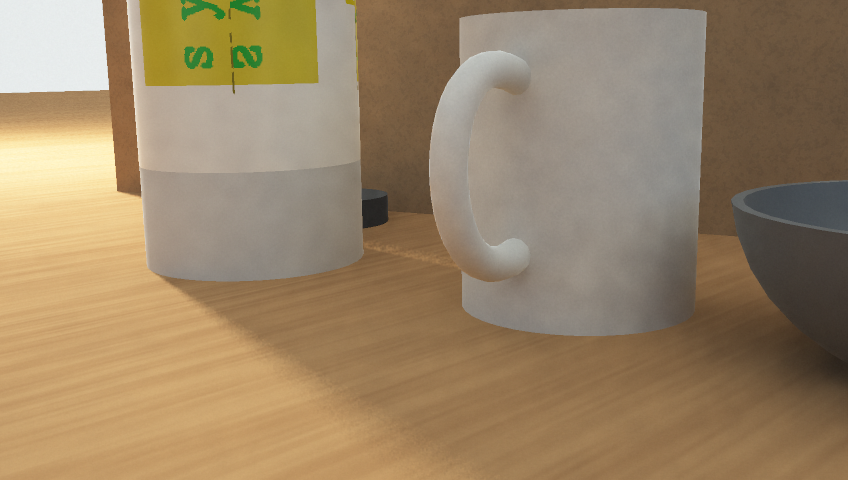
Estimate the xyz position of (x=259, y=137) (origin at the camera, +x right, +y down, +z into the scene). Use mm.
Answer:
(-59, -37, 323)

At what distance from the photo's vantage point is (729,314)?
0.906 ft

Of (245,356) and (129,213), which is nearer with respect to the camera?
(245,356)

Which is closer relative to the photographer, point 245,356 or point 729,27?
point 245,356

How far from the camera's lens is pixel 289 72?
1.061ft

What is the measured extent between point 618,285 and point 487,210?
4.4cm

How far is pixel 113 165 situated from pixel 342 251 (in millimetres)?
483

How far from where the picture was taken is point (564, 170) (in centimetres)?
24.9

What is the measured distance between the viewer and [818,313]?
0.20m

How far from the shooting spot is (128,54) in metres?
0.57

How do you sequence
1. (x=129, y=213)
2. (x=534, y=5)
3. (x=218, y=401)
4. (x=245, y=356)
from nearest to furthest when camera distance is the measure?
(x=218, y=401) → (x=245, y=356) → (x=534, y=5) → (x=129, y=213)

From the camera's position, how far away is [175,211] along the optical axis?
33.3 centimetres

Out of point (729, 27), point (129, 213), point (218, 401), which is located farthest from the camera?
point (129, 213)

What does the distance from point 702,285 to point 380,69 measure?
23.1cm

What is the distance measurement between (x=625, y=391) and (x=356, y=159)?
0.583 ft

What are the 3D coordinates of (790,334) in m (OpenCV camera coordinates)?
(0.104, 0.027, 0.255)

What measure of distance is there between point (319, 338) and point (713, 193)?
22.2 cm

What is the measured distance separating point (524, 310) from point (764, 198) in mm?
74

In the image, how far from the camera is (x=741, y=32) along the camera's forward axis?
15.23 inches

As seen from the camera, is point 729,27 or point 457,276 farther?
point 729,27

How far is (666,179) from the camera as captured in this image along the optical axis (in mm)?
254

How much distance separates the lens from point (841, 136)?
0.37 metres

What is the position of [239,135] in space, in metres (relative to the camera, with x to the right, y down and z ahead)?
(-0.066, -0.037, 0.322)
